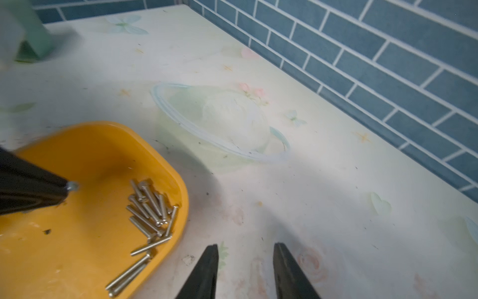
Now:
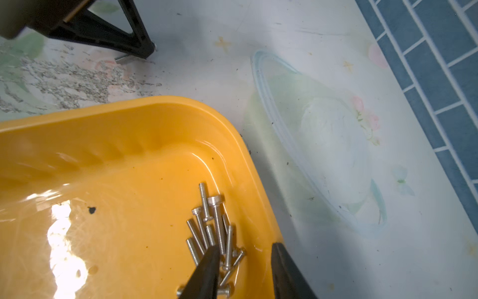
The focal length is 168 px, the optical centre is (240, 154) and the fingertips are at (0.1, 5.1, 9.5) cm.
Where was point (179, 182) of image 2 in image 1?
[113, 185]
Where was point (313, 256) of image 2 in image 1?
[238, 190]
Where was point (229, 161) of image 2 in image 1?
[144, 157]
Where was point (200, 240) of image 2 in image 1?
[140, 214]
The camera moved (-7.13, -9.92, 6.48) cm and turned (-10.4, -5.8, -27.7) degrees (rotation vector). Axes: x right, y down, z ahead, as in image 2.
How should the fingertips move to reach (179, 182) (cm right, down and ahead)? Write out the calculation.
Match in image 1: (113, 185)
Lens distortion: small
Corrected for the turn = (113, 185) rotated by (10.4, 5.8, 27.7) degrees = (143, 99)
Shift in y = 99 - 182 = -83 px
Pixels from centre = 99 - 154 = -55 px
Depth = (focal length × move down - pixels from centre × move ahead) / shift = (168 × (-9.92) - (-55) × 6.48) / (-83) = (-1666.56 - (-356.4)) / (-83) = -1310.16 / (-83) = 15.8 cm
Right of the camera ≈ -5.8 cm
Down from the camera ≈ 2.4 cm
From the fingertips = (right, down, depth) - fingertips = (-5.8, 2.4, 15.8) - (0.1, 5.1, 9.5) = (-5.9, -2.7, 6.3) cm
Between the fingers? no
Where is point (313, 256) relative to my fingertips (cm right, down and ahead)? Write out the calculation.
Match in image 1: (238, 190)
Lens distortion: small
Corrected for the turn = (238, 190) rotated by (10.4, 5.8, 27.7) degrees = (245, 159)
Shift in y = 159 - 256 = -97 px
Pixels from centre = 159 - 154 = 5 px
Depth = (focal length × move down - pixels from centre × move ahead) / shift = (168 × (-9.92) - 5 × 6.48) / (-97) = (-1666.56 - 32.4) / (-97) = -1698.96 / (-97) = 17.5 cm
Right of the camera ≈ 7.6 cm
Down from the camera ≈ 9.9 cm
From the fingertips = (right, down, depth) - fingertips = (7.6, 9.9, 17.5) - (0.1, 5.1, 9.5) = (7.5, 4.8, 8.0) cm
Between the fingers? no
